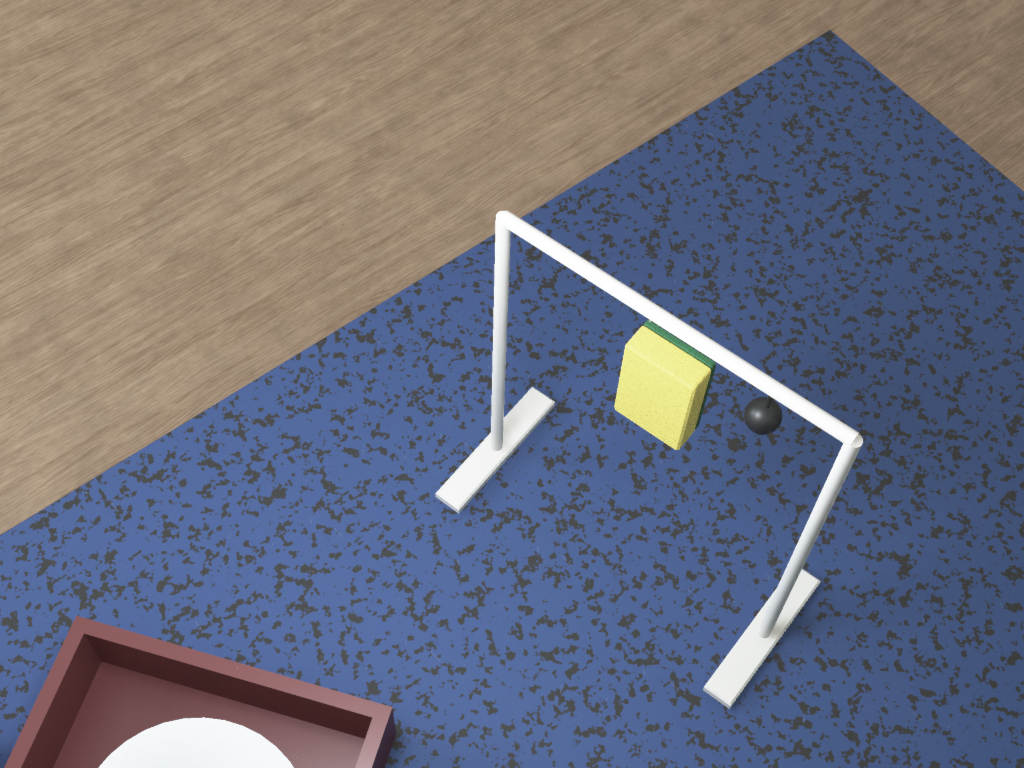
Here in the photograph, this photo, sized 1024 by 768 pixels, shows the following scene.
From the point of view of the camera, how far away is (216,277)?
238.7cm

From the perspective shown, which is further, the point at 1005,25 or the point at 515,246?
the point at 1005,25

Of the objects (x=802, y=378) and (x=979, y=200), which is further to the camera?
(x=979, y=200)

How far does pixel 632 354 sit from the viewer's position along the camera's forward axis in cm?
110.5

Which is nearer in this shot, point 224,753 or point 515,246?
point 224,753

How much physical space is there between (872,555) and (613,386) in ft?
1.037

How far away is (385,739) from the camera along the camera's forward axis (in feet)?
4.169

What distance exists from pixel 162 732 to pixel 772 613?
0.552m

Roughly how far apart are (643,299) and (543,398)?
0.414 m

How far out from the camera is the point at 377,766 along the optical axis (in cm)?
126.5

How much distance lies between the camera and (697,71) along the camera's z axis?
2650mm

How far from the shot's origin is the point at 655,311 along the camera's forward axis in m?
1.095

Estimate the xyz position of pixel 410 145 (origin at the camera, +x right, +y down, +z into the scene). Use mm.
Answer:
(-179, -421, 2543)

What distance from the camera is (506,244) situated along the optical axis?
3.831ft

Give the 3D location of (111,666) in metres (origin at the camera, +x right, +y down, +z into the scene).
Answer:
(-0.376, 0.265, 1.350)

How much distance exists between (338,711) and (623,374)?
40.6 centimetres

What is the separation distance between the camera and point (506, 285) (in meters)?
1.219
